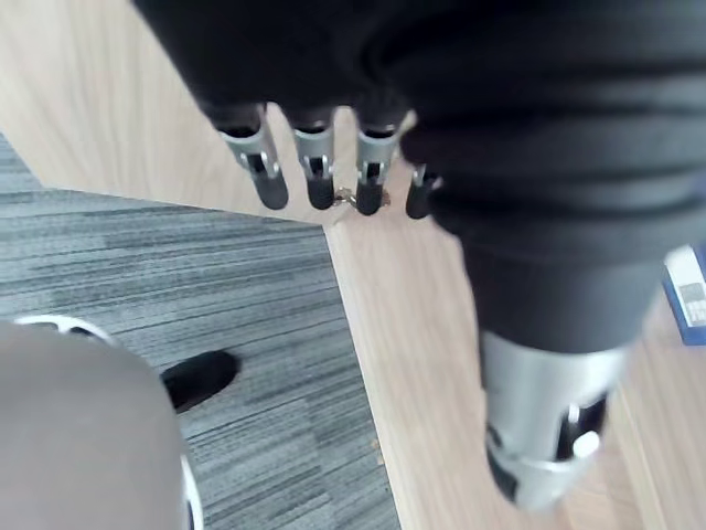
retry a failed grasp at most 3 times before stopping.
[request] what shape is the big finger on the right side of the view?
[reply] it's roughly cylindrical with a rounded tip.
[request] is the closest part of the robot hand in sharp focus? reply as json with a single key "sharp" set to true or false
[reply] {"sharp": false}
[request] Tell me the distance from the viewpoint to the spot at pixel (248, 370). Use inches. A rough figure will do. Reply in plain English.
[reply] Roughly 22 inches.
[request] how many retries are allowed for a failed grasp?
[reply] 3 retries
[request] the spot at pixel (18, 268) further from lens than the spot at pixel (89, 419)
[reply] yes
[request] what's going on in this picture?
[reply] a black and silver robot hand hangs over light wood surfaces, with a striped grey floor and part of a rounded greyish object at the lower left.
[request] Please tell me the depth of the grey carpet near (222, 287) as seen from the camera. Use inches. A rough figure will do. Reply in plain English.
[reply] The grey carpet near (222, 287) sits about 23 inches away.
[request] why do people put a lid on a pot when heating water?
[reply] it traps heat so the water boils faster.
